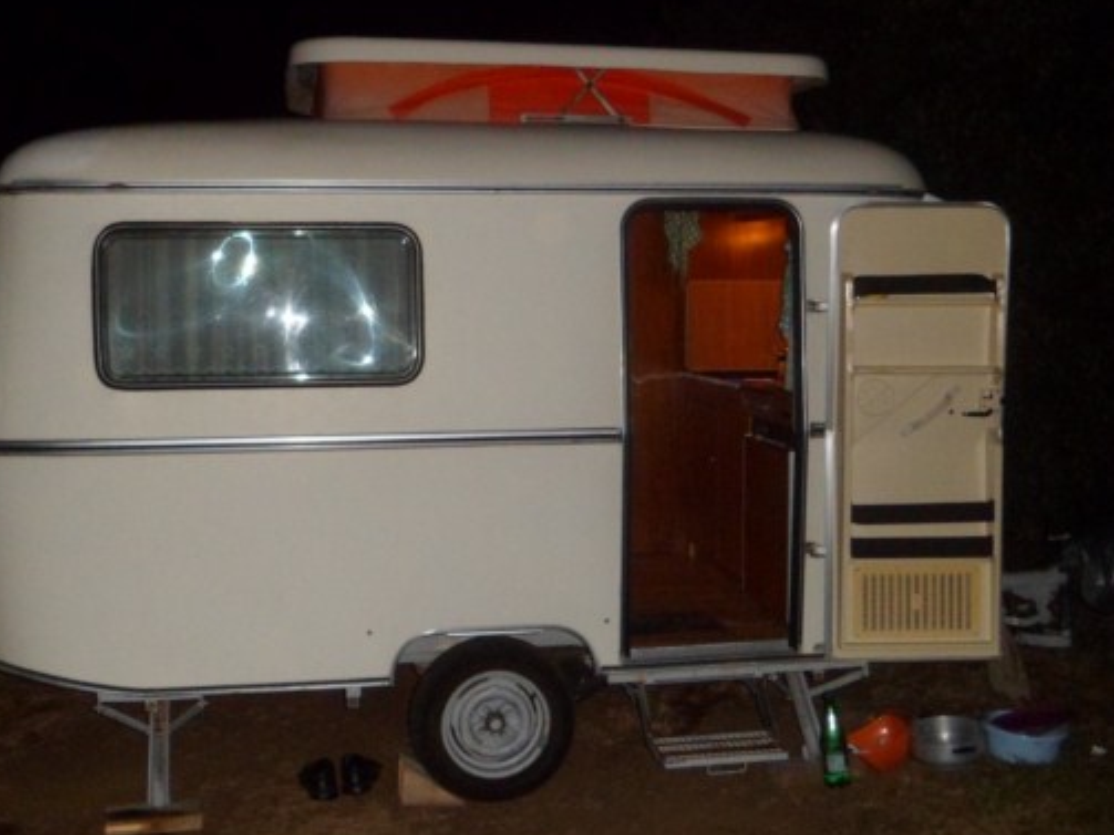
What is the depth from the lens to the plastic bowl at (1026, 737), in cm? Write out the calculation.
Edges: (983, 734), (1070, 734)
Real size parallel to the image plane ≈ 32.0 cm
Size in the image = 1070 − 983 = 87 px
Focal length ≈ 1330 px
Distance from the camera = focal length × real size ÷ size in the image = 1330 × 32.0 ÷ 87 = 489.2 cm
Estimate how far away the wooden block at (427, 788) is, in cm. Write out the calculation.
Edges: (400, 756), (460, 806)
Real size parallel to the image plane ≈ 26.3 cm
Size in the image = √((460 − 400)² + (806 − 756)²) = 78 px
Distance from the camera = focal length × real size ÷ size in the image = 1330 × 26.3 ÷ 78 = 448.4 cm
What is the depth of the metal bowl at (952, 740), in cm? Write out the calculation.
Edges: (912, 739), (983, 739)
Real size parallel to the image plane ≈ 26.6 cm
Size in the image = 983 − 912 = 71 px
Distance from the camera = focal length × real size ÷ size in the image = 1330 × 26.6 ÷ 71 = 498.3 cm
